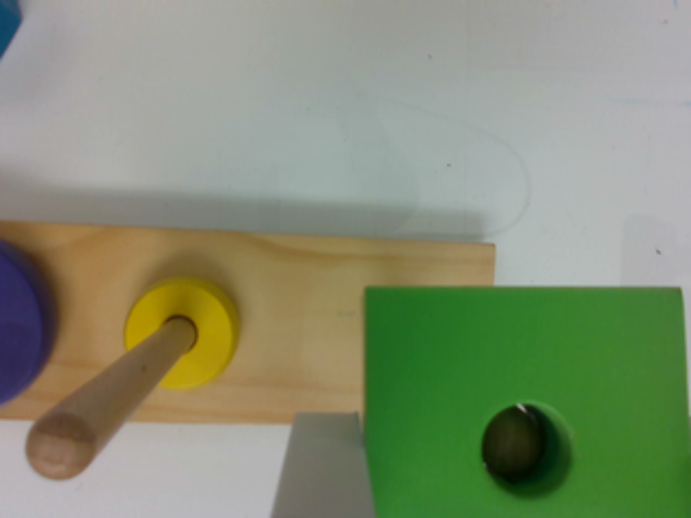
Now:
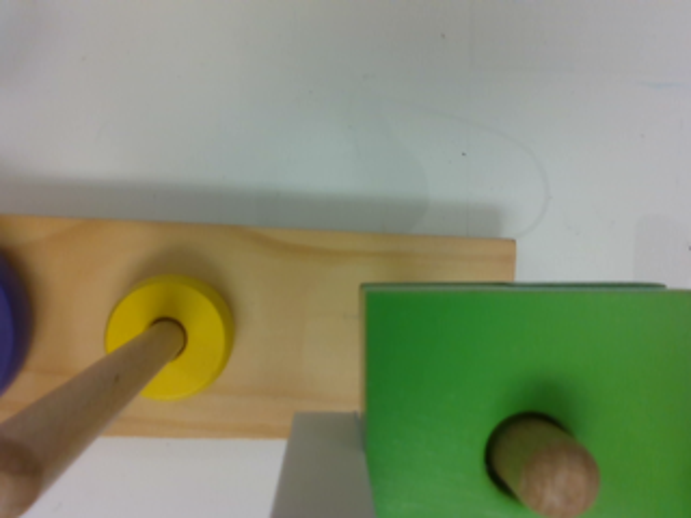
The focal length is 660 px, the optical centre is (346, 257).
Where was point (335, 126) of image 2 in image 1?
[331, 139]
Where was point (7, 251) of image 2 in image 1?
[34, 255]
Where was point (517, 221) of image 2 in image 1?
[497, 226]
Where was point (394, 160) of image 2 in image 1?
[385, 171]
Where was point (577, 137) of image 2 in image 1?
[553, 149]
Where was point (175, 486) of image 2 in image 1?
[186, 468]
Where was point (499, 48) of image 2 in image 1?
[481, 68]
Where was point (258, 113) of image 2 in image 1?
[260, 128]
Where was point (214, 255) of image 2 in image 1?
[222, 259]
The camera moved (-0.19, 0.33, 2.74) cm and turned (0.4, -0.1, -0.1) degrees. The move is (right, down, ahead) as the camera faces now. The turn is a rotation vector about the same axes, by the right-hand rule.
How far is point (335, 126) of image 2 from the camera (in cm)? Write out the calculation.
Same point in image 1: (331, 139)
Lens distortion: small
Corrected for the turn = (331, 139) rotated by (-0.4, 0.1, 0.1) degrees = (332, 144)
Parallax in y = 144 - 126 = 18 px
Pixels from centre = 144 - 257 = -113 px
Depth = (focal length * move down - pixels from centre * move ahead) / parallax = (660 * 0.33 - (-113) * 2.74) / 18 = (217.8 - (-309.62)) / 18 = 527.42 / 18 = 29.3 cm
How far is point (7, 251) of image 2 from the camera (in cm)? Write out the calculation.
Same point in image 1: (34, 255)
Lens distortion: small
Corrected for the turn = (34, 255) rotated by (-0.4, 0.1, 0.1) degrees = (35, 259)
Parallax in x = 35 - 7 = 28 px
Pixels from centre = 35 - 346 = -311 px
Depth = (focal length * move right - pixels from centre * move ahead) / parallax = (660 * (-0.19) - (-311) * 2.74) / 28 = (-125.4 - (-852.14)) / 28 = 726.74 / 28 = 26.0 cm
